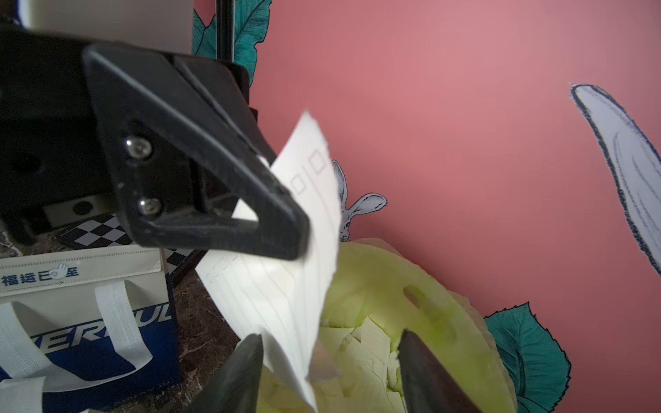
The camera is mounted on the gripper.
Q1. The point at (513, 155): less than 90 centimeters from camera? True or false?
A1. true

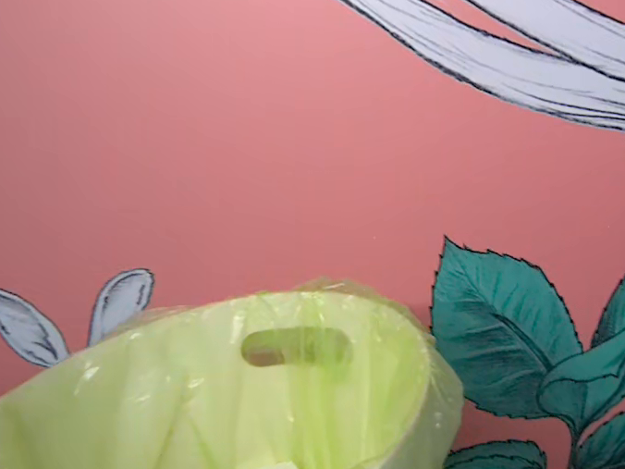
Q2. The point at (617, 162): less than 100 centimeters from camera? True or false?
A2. true

